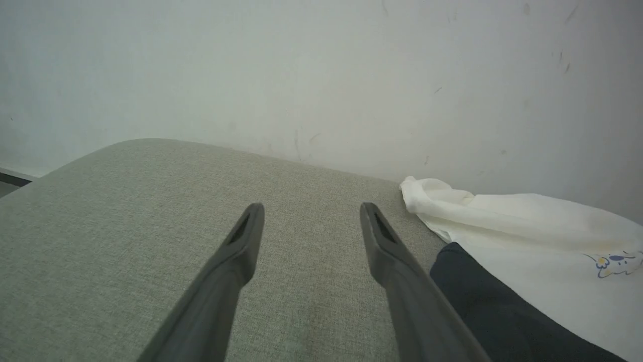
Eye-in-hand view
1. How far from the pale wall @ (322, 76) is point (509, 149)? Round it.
Approx. 37 cm.
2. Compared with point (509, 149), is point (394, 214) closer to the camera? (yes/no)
Yes.
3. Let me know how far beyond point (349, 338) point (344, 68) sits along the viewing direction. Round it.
Approx. 27 cm.
